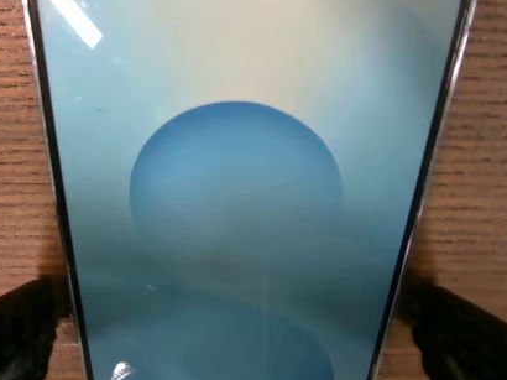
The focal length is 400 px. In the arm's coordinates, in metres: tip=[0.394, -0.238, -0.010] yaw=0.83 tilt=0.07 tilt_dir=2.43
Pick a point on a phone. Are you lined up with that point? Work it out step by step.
Phone: pixel (246, 60)
Where the gripper would land: (236, 304)
Error right in the image ≈ 0.002 m
Error up in the image ≈ 0.057 m
Image right, in the arm's axes = (cos(yaw), sin(yaw)) = (cos(0.83), sin(0.83)) = (0.675, 0.738)
Image up, in the arm's axes = (-sin(yaw), cos(yaw)) = (-0.738, 0.675)
Move = error right × image right + error up × image up = 0.002 × (0.675, 0.738) + 0.057 × (-0.738, 0.675) = (-0.041, 0.040) m
Goal = tip + move = (0.394, -0.238) + (-0.041, 0.040) = (0.353, -0.198) m
Length of the move = √((-0.041)² + 0.040²) = 0.057 m
Lined up (within 0.02 m)? 0.057 ≥ 0.02, so no
